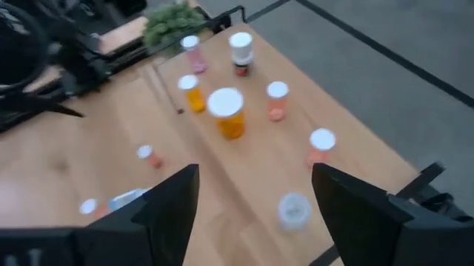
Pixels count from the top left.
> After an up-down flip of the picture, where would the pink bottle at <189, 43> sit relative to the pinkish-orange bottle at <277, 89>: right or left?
left
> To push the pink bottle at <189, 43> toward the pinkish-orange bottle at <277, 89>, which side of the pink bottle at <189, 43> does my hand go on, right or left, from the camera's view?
left
